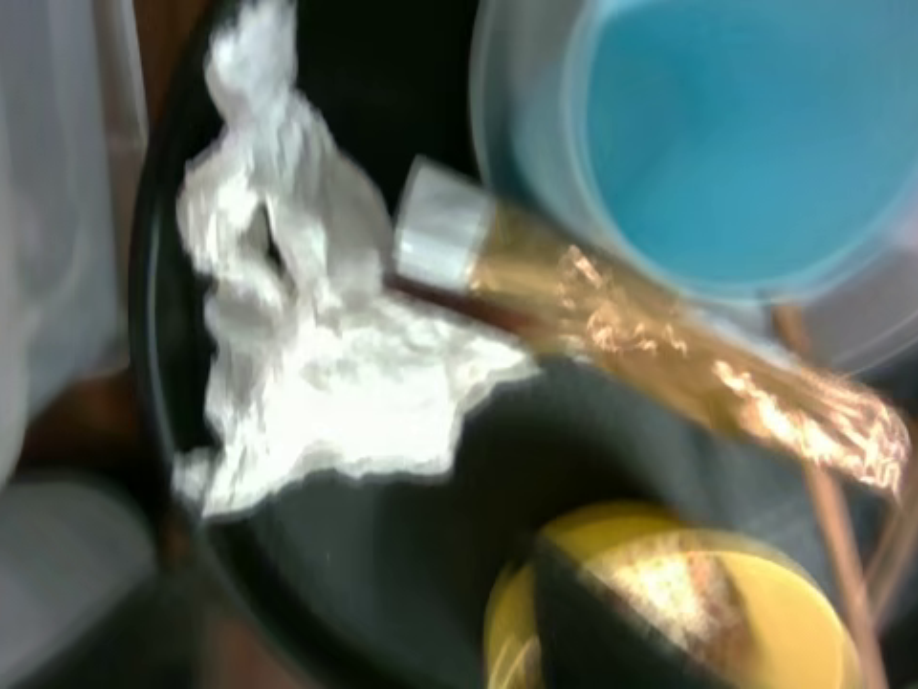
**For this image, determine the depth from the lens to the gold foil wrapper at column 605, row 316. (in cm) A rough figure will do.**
17

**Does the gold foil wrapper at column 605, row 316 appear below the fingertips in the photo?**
no

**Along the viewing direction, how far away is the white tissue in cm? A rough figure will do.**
19

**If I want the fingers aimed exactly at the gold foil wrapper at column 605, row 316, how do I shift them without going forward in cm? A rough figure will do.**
6 to the right, 1 up

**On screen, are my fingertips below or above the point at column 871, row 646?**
above

